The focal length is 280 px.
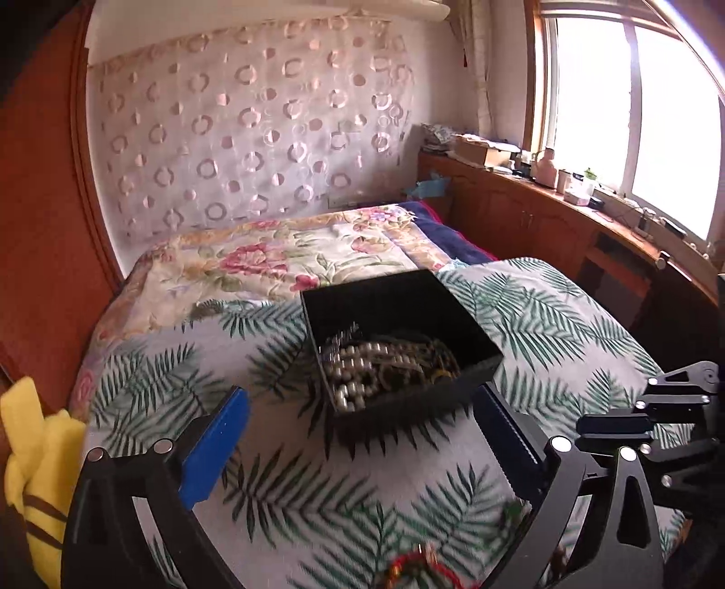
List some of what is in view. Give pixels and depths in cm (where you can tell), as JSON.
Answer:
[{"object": "floral quilt", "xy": [275, 260], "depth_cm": 99.4}, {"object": "yellow cloth", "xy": [32, 453]}, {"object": "wooden cabinet ledge", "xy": [567, 200], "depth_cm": 105.6}, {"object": "black open box", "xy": [408, 317], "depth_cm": 28.5}]

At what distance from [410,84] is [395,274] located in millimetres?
2160

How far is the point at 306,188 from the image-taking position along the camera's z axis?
1.885m

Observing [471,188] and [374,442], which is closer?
[374,442]

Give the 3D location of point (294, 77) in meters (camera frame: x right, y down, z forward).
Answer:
(-0.452, -1.542, 1.344)

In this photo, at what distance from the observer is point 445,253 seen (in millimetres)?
1044

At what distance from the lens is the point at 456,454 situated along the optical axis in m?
0.181

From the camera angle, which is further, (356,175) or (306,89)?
(356,175)

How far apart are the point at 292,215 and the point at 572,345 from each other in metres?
2.016

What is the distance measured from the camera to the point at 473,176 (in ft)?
5.039

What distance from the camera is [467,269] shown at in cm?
38.5

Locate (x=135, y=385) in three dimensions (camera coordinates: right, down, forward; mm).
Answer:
(-240, 82, 215)

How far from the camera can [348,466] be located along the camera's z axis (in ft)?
0.582

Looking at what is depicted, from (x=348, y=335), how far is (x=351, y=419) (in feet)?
0.340

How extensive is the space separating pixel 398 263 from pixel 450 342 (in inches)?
29.40

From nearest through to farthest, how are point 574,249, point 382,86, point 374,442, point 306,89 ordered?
point 374,442 → point 574,249 → point 306,89 → point 382,86

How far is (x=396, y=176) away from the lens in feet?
6.631

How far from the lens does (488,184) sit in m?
1.446
